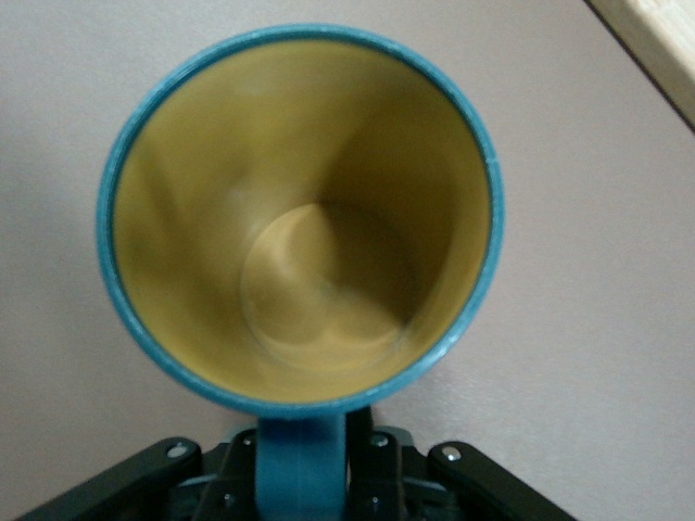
- Camera distance of the cup seen at [300, 205] in metres?
- around 0.172 m
- Give your best guess for how wide the cup seen at [300, 205] is. Answer in metres.
- around 0.080 m
